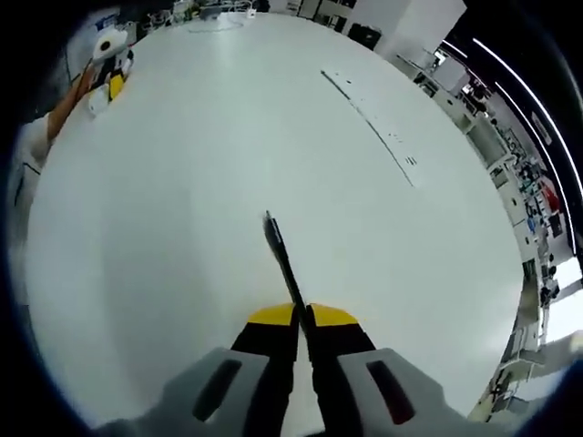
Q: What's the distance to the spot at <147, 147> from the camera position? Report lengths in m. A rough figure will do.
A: 0.13 m
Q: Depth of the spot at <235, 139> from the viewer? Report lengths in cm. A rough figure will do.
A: 17 cm
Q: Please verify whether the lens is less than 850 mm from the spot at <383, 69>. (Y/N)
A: Y
